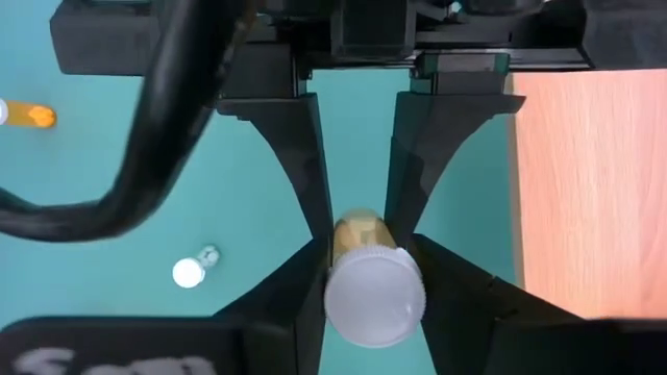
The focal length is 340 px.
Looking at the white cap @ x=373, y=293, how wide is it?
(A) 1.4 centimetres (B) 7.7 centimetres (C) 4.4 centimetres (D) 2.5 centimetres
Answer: D
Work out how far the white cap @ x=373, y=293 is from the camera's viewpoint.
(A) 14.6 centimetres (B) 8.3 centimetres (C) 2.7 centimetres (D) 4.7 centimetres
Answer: B
